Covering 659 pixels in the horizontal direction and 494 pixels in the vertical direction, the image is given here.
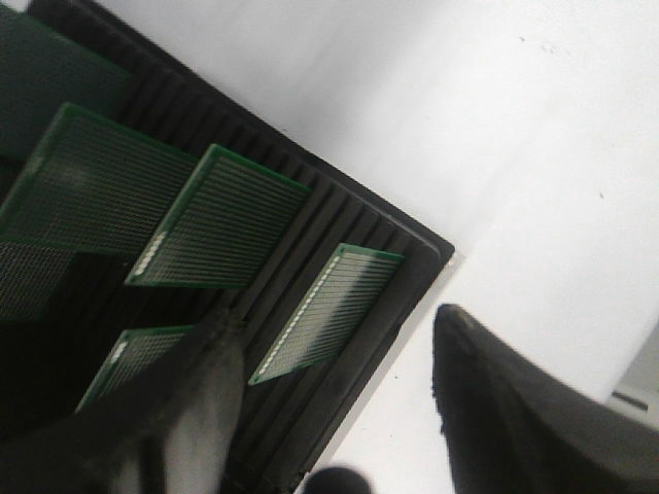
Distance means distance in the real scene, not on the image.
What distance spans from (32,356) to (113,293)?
0.045 meters

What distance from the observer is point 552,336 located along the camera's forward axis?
26.3cm

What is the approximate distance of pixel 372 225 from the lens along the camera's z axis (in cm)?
24.3

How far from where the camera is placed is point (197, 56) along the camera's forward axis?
29.3 centimetres

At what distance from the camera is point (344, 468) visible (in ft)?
0.888

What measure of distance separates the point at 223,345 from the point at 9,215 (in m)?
0.138

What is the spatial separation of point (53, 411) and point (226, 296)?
0.087 meters

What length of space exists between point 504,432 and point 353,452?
0.208 meters

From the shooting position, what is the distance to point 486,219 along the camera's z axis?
0.271 metres

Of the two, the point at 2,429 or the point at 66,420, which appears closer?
the point at 66,420

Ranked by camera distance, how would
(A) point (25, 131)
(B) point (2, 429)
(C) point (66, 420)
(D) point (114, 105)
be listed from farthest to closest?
(D) point (114, 105) → (A) point (25, 131) → (B) point (2, 429) → (C) point (66, 420)

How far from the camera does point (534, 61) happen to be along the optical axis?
27.3 centimetres

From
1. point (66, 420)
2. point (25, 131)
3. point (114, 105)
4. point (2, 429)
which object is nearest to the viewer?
point (66, 420)

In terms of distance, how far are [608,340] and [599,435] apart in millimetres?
222

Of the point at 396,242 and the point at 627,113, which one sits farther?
the point at 627,113

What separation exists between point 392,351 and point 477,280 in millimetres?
59

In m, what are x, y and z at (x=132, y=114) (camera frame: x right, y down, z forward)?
(-0.101, -0.056, 0.258)

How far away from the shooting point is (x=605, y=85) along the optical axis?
268mm

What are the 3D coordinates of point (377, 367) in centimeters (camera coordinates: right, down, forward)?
(2.3, 7.1, 25.1)

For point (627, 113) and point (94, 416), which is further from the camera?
point (627, 113)

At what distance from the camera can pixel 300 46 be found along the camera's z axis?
11.32 inches

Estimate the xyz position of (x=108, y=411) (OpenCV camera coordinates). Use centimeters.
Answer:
(-3.3, 2.8, 7.5)

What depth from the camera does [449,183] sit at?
0.899ft
